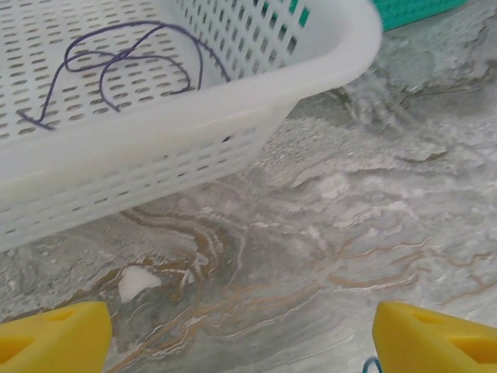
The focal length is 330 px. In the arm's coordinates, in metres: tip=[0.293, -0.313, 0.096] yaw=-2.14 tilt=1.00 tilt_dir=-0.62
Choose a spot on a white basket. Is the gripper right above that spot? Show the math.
White basket: at (39, 181)
Going straight down, the gripper lands at: (230, 351)
Offset right in the image ~ -0.053 m
Offset up in the image ~ 0.028 m
Image right, in the arm's axes = (cos(yaw), sin(yaw)) = (cos(-2.14), sin(-2.14)) = (-0.539, -0.842)
Image up, in the arm's axes = (-sin(yaw), cos(yaw)) = (0.842, -0.539)
Move = offset right * image right + offset up * image up = -0.053 * (-0.539, -0.842) + 0.028 * (0.842, -0.539) = (0.052, 0.030) m
New position = tip + move = (0.293, -0.313) + (0.052, 0.030) = (0.345, -0.283) m
Distance to move = sqrt(0.052**2 + 0.030**2) = 0.060 m
Lined up (within 0.02 m)? 0.060 >= 0.02, so no
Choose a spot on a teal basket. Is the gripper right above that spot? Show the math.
Teal basket: at (399, 12)
Going straight down, the gripper lands at: (230, 351)
Offset right in the image ~ 0.135 m
Offset up in the image ~ 0.253 m
Image right, in the arm's axes = (cos(yaw), sin(yaw)) = (cos(-2.14), sin(-2.14)) = (-0.539, -0.842)
Image up, in the arm's axes = (-sin(yaw), cos(yaw)) = (0.842, -0.539)
Move = offset right * image right + offset up * image up = 0.135 * (-0.539, -0.842) + 0.253 * (0.842, -0.539) = (0.140, -0.250) m
New position = tip + move = (0.293, -0.313) + (0.140, -0.250) = (0.433, -0.563) m
Distance to move = sqrt(0.140**2 + (-0.250)**2) = 0.287 m
Lined up (within 0.02 m)? 0.287 >= 0.02, so no
